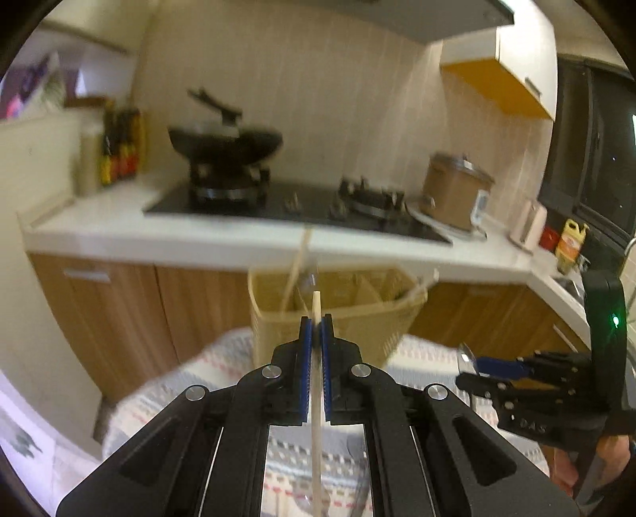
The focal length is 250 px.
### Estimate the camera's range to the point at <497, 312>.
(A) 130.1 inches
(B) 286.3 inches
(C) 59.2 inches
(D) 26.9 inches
(D) 26.9 inches

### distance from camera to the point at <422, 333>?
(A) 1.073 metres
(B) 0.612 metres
(B) 0.612 metres

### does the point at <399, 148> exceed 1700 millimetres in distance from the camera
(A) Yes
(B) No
(B) No

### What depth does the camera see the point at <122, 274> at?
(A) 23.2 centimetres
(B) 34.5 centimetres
(B) 34.5 centimetres

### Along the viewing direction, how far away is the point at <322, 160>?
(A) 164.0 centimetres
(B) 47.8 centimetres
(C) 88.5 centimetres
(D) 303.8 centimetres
(C) 88.5 centimetres

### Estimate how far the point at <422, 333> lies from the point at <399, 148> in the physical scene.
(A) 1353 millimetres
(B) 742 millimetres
(B) 742 millimetres

